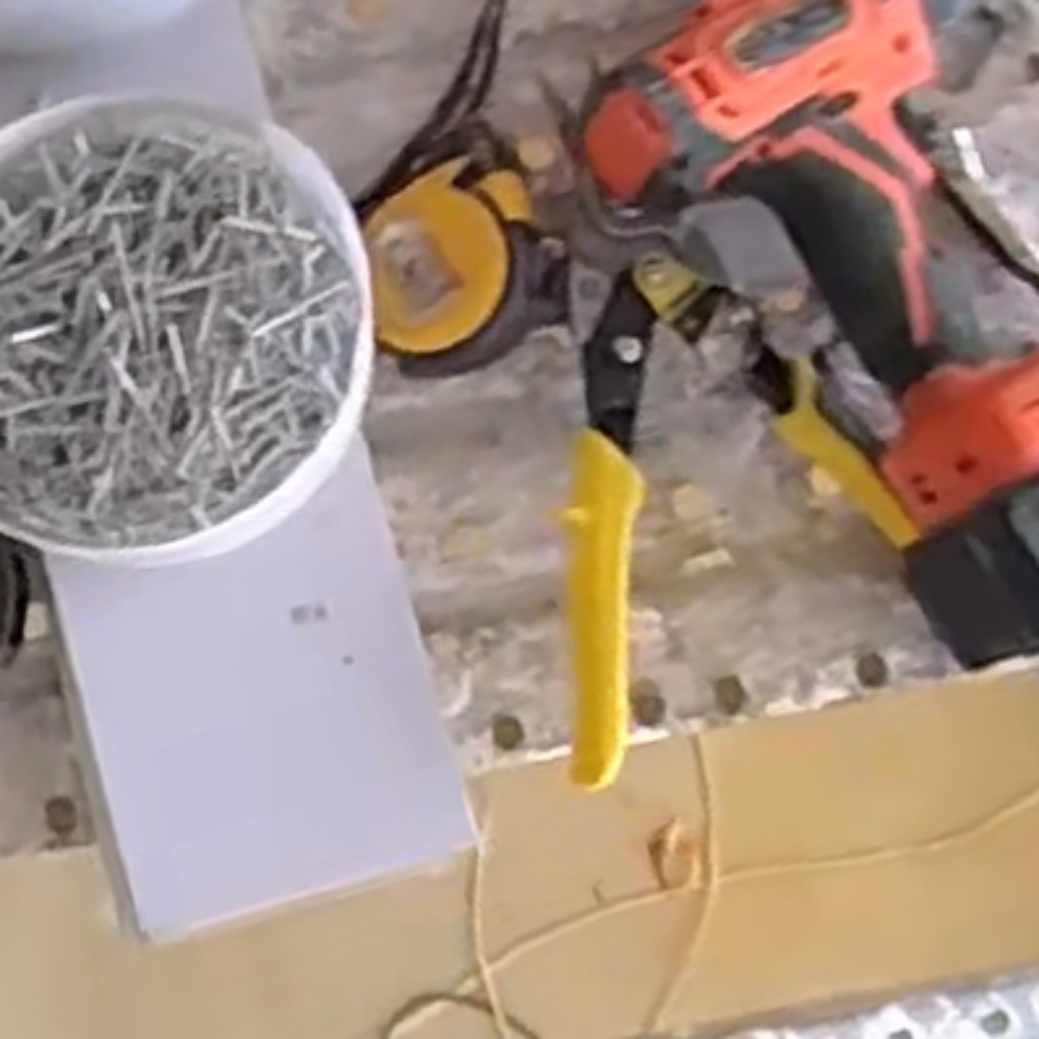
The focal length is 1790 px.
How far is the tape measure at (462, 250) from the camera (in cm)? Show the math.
Endpoints: (419, 162), (513, 349)
Real size ≈ 7.3 cm
Apparent size = √((513 - 419)² + (349 - 162)²) = 209 px
Distance from the camera = focal length · real size / apparent size = 1790 · 7.3 / 209 = 62.5 cm
